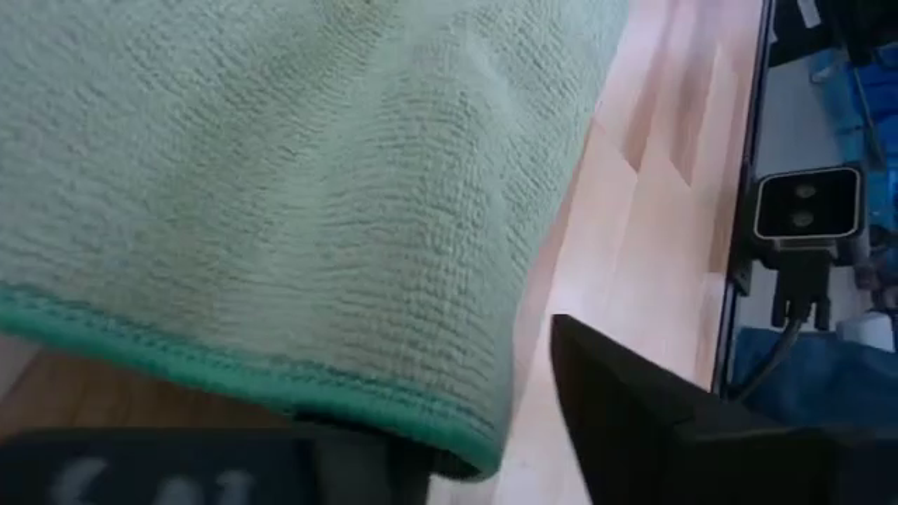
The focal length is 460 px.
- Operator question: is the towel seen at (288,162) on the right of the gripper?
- no
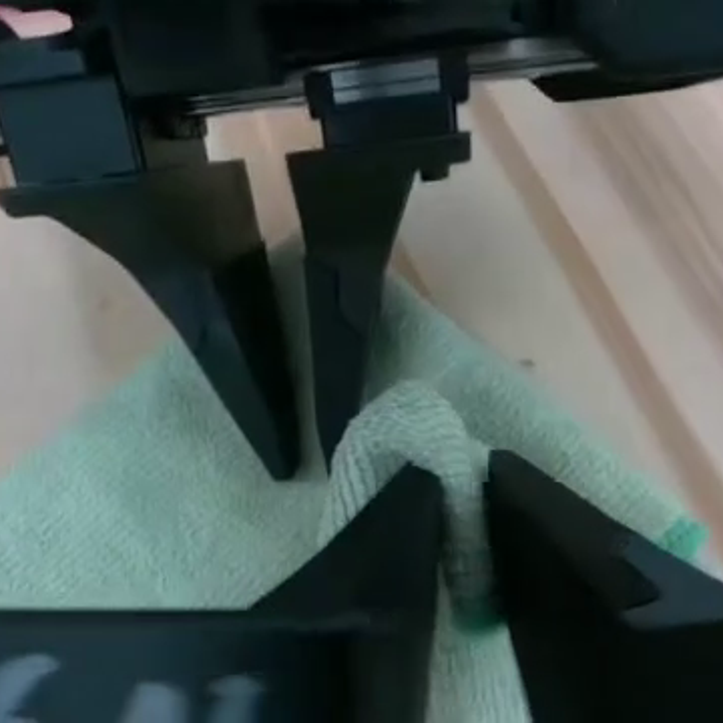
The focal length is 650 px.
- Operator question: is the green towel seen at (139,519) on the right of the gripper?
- no
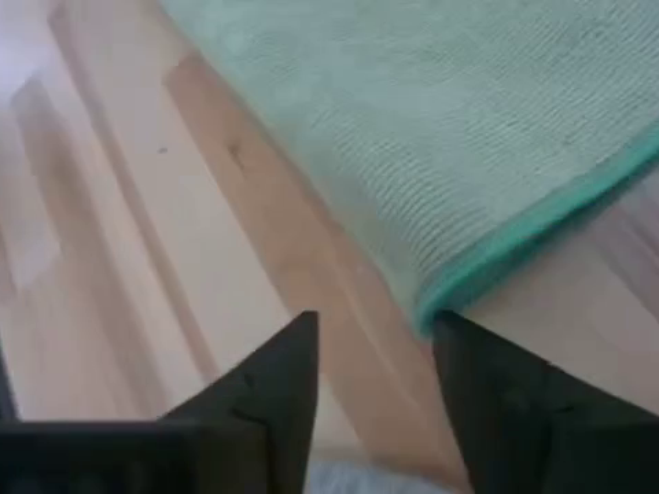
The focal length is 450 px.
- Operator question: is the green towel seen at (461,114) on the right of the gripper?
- yes
